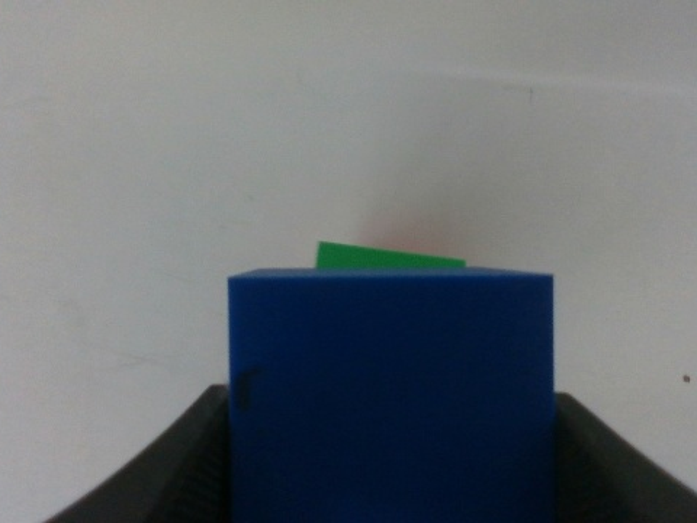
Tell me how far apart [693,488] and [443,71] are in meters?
0.22

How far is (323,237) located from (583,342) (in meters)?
0.13

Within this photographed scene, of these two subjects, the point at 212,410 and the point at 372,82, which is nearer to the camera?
the point at 212,410

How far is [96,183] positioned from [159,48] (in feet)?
0.24

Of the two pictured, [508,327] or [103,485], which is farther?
[508,327]

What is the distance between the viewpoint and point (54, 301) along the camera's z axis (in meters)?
0.31

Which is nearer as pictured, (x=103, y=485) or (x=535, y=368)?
(x=103, y=485)

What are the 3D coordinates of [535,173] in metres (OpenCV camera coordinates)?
(0.089, -0.042, 0.315)

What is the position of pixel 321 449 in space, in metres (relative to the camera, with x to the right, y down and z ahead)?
(-0.004, 0.029, 0.102)

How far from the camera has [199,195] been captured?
12.40 inches

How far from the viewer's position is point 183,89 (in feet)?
1.06

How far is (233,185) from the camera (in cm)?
31.5

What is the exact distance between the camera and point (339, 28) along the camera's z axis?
1.072 ft

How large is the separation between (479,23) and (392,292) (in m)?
0.26

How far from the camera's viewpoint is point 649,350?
30.3 centimetres

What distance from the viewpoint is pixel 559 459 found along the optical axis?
0.10 meters

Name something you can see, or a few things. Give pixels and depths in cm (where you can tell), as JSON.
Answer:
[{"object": "blue cube", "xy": [391, 381], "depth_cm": 10.3}, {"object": "green cube", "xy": [391, 257]}]

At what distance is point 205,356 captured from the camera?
1.005 feet
